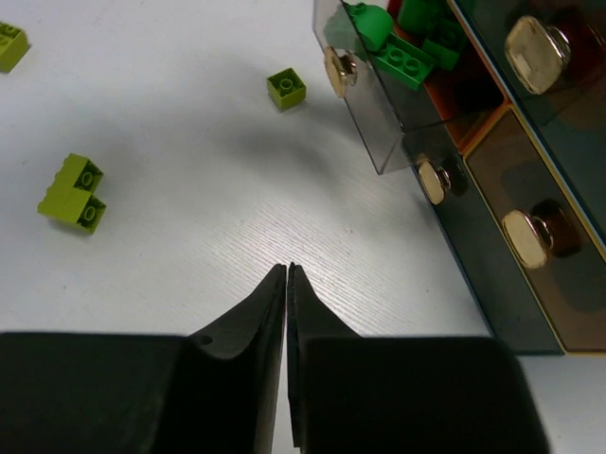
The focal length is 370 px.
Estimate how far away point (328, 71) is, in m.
0.292
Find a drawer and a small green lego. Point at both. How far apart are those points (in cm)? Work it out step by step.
Drawer: at (562, 265), depth ≈ 23.5 cm
Small green lego: at (287, 89), depth ≈ 39.4 cm
Difference across the image ≈ 25.2 cm
Depth difference = 39.4 − 23.5 = 15.9 cm
Total distance = √(difference across the image² + depth difference²) = √(25.2² + 15.9²) = 29.8 cm
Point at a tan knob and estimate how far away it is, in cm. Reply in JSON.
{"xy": [342, 71], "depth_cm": 27.1}
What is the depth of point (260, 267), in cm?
35.3
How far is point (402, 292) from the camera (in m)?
0.350
